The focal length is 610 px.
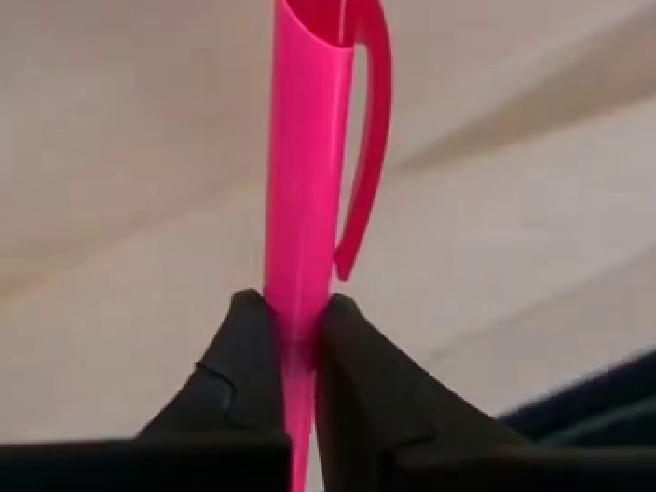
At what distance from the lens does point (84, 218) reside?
0.138m

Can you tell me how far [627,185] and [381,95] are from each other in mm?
86

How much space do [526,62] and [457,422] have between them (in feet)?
0.357

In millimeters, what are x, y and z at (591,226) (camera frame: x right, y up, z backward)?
(77, 6, -189)

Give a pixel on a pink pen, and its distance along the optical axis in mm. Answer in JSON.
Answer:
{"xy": [310, 144], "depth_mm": 85}

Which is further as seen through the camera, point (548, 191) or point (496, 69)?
point (548, 191)

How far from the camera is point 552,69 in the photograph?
152 millimetres

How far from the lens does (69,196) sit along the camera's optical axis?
0.133 meters

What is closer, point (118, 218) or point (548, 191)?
point (118, 218)

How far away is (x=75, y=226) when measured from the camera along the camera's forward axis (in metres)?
0.138

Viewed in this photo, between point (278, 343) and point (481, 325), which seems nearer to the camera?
point (278, 343)

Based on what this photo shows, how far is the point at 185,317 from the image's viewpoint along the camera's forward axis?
165 millimetres

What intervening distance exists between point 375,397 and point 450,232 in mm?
109

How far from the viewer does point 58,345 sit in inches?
6.24

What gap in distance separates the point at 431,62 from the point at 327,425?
0.089 meters

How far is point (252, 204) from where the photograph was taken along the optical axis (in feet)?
0.491

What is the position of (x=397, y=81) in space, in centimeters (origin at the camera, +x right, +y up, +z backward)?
(1.6, 3.8, -14.1)

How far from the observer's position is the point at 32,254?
140 mm
